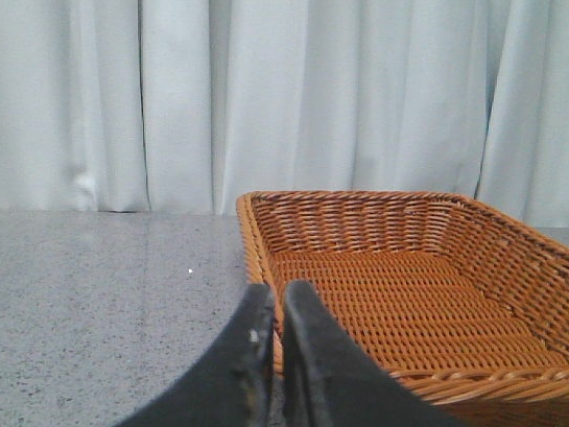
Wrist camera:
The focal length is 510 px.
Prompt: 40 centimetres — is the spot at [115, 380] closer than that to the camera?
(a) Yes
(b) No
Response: (a) Yes

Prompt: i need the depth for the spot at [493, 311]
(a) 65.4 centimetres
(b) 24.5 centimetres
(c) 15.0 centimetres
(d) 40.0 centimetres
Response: (d) 40.0 centimetres

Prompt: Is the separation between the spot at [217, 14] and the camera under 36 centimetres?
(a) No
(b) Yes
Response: (a) No

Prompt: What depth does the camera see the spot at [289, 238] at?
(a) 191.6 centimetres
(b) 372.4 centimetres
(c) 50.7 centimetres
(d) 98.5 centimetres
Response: (c) 50.7 centimetres

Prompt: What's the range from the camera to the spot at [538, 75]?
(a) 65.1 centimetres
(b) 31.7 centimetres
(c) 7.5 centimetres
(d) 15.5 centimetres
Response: (a) 65.1 centimetres

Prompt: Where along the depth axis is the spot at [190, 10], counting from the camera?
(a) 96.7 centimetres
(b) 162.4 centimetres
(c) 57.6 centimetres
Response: (c) 57.6 centimetres

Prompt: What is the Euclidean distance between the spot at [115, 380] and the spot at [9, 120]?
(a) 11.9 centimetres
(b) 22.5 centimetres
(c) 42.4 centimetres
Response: (c) 42.4 centimetres

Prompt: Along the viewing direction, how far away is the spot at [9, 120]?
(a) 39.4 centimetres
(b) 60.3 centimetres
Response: (b) 60.3 centimetres

